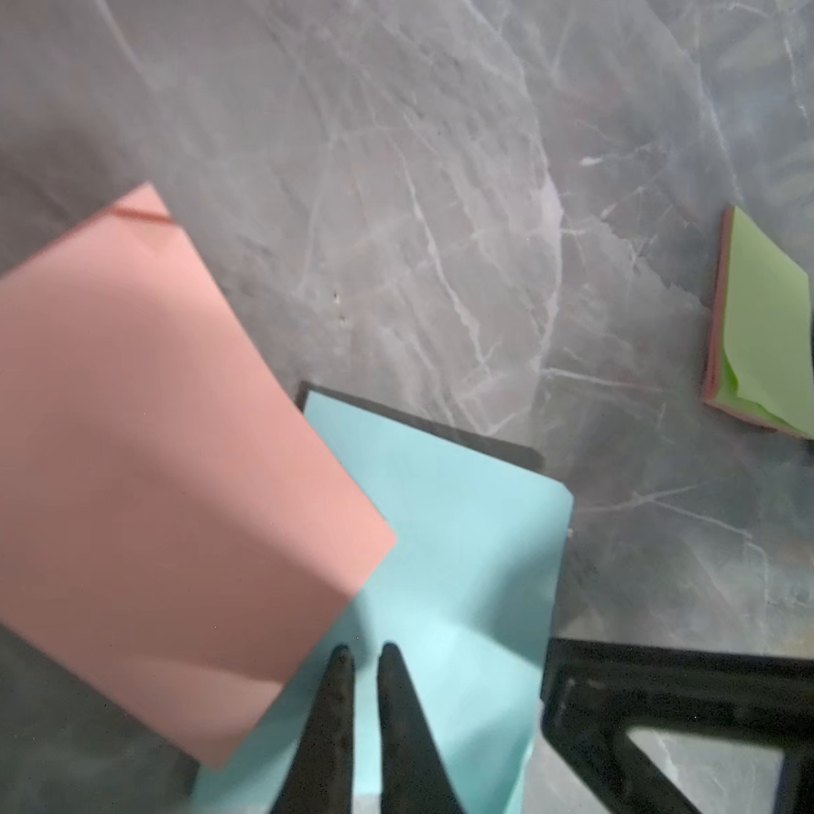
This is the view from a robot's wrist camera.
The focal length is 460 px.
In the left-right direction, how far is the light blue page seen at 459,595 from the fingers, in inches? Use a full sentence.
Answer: The lateral offset of the light blue page seen at 459,595 from the gripper fingertips is 0.8in to the right.
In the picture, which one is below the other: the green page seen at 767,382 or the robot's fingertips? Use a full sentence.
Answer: In the picture, the robot's fingertips are below the green page seen at 767,382.
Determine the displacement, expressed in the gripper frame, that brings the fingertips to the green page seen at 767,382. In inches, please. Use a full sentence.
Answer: To touch the green page seen at 767,382, the robot must shift its gripper 6.3in to the right, 0.6in up and 4.1in forward.
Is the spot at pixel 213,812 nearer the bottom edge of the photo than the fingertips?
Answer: Yep.
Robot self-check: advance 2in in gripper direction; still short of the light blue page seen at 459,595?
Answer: nope
